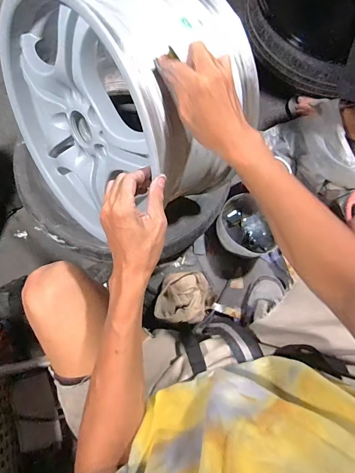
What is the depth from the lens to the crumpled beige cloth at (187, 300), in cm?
80.9
